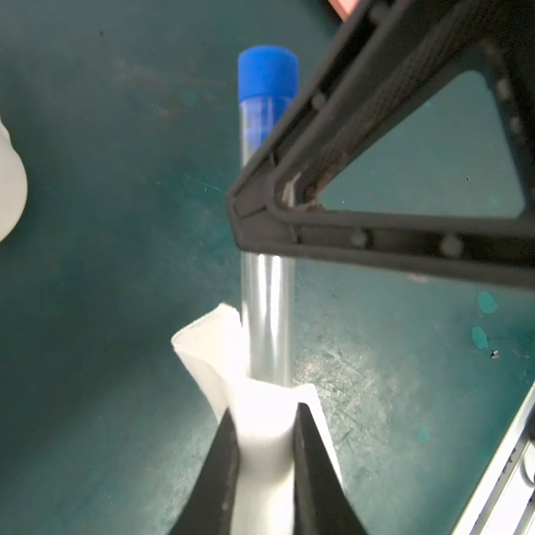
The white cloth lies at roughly 3.3 in from the camera.
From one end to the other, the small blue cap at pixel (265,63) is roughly 0.6 in.
